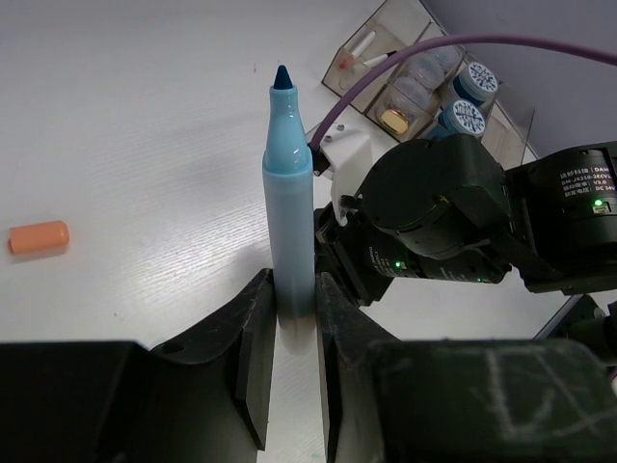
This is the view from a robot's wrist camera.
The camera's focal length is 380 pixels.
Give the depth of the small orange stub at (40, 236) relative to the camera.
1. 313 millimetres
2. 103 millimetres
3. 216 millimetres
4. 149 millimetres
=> 1
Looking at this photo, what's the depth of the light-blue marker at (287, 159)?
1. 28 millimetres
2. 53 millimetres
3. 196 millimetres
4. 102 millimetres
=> 4
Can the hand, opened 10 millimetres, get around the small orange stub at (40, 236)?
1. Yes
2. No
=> 2
